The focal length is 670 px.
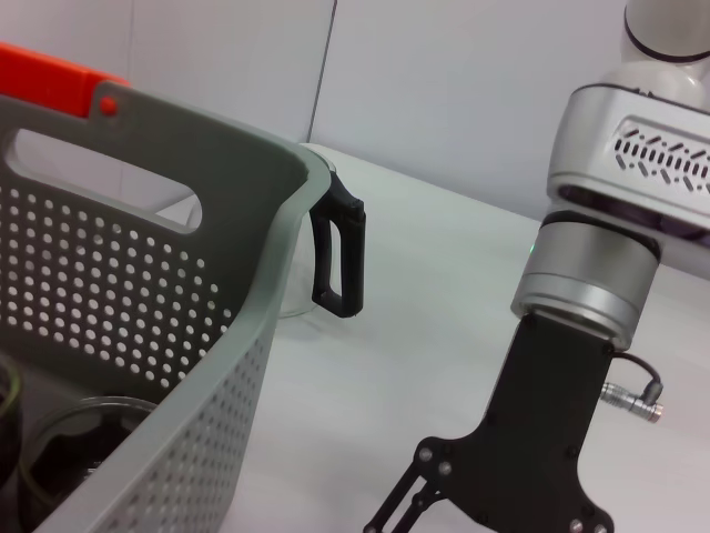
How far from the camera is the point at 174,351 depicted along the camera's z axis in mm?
370

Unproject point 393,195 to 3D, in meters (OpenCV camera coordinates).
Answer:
(0.055, -0.090, 0.815)

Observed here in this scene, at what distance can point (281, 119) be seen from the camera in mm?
832

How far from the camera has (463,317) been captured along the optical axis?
598mm

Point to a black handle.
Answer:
(338,250)

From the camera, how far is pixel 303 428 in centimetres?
43.0

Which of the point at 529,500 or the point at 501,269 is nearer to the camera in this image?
the point at 529,500

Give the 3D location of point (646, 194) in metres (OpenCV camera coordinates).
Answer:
(0.114, -0.029, 0.260)

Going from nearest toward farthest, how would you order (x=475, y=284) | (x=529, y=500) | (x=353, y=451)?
(x=529, y=500) < (x=353, y=451) < (x=475, y=284)

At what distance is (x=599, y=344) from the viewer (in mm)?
285

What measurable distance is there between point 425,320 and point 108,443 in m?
0.301

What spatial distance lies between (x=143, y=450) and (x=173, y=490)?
0.055 metres

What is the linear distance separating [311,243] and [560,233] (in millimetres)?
366

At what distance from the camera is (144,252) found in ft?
1.162

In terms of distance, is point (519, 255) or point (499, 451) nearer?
point (499, 451)

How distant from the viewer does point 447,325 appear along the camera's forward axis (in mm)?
579

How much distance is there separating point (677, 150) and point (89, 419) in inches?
11.45

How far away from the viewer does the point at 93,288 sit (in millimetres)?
374
